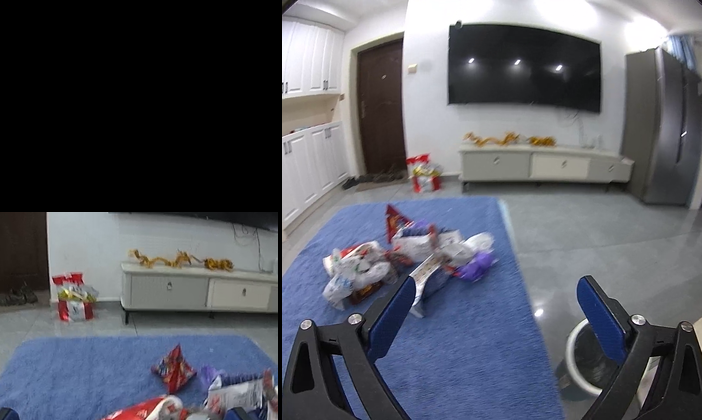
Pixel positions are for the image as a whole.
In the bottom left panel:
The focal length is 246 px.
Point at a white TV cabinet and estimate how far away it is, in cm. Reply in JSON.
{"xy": [212, 290], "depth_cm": 176.5}
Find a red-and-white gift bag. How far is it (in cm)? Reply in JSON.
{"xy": [75, 306], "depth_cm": 184.0}
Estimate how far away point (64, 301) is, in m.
1.840
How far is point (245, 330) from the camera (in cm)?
178.4
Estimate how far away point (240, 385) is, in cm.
33.9
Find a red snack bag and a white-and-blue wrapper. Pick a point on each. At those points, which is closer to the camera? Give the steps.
Red snack bag: pixel (173, 369), depth ≈ 39.8 cm
White-and-blue wrapper: pixel (239, 392), depth ≈ 33.7 cm
Compare the depths: 33.7 < 39.8
Closer to the camera: white-and-blue wrapper
